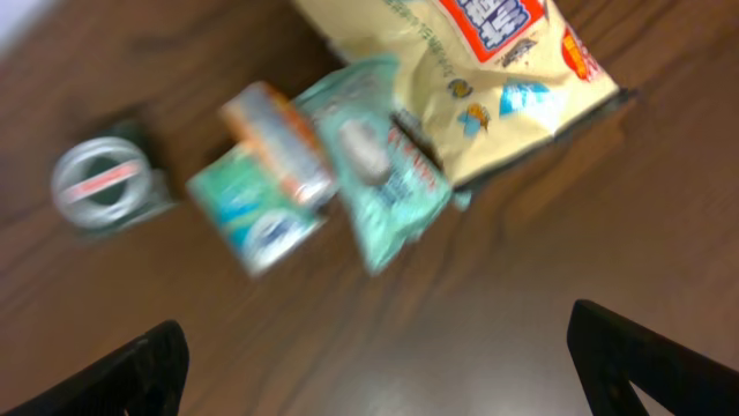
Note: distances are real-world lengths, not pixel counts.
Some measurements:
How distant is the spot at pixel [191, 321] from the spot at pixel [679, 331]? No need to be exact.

Close to 34 centimeters.

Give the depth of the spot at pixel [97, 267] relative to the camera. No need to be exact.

Around 28 centimeters.

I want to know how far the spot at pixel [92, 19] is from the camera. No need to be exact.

28 centimeters from the camera.

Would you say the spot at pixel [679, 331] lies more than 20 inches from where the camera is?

no

